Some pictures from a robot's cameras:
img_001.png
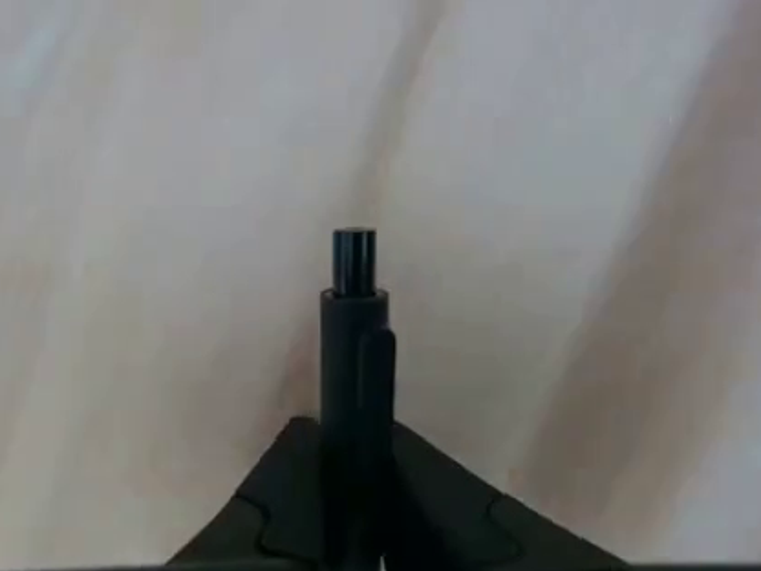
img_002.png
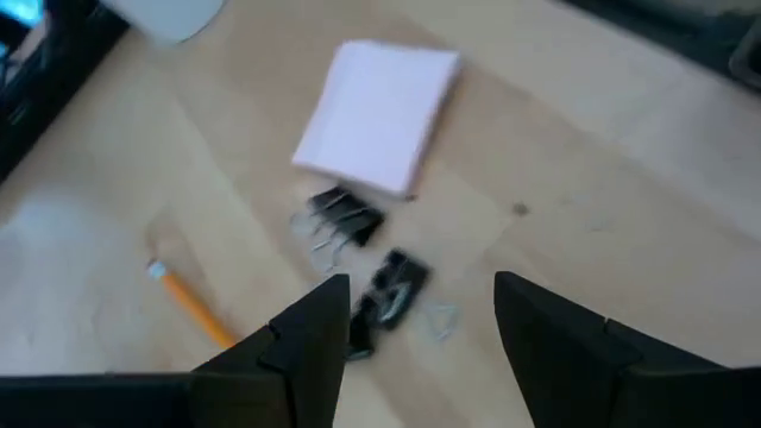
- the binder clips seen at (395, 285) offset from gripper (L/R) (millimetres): left 5
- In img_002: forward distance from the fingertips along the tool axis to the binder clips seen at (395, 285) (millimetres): 52
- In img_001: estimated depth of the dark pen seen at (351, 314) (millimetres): 85
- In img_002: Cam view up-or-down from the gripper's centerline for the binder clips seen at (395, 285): down
